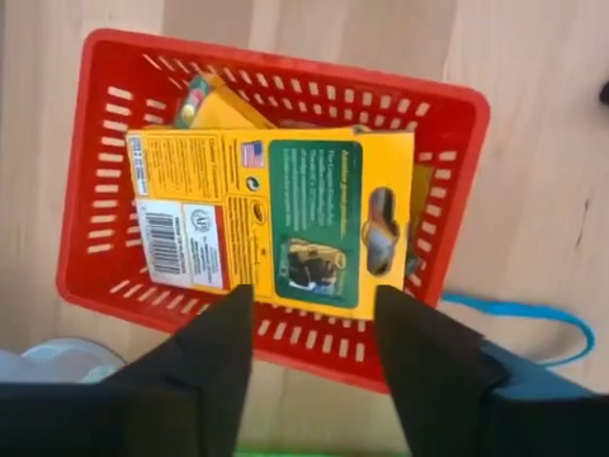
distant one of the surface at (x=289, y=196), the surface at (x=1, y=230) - The surface at (x=1, y=230)
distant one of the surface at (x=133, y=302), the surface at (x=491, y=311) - The surface at (x=491, y=311)
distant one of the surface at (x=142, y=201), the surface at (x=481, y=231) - The surface at (x=481, y=231)
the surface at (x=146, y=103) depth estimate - 186 millimetres
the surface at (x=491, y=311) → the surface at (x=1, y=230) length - 277 millimetres
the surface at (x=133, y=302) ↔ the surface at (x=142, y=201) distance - 45 millimetres
